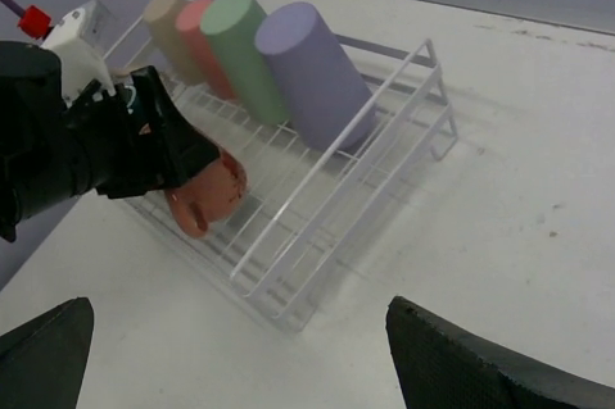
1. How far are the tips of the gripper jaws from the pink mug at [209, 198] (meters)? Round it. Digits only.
0.35
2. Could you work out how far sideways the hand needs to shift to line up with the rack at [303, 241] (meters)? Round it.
0.05 to the right
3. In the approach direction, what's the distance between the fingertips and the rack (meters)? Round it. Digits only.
0.19
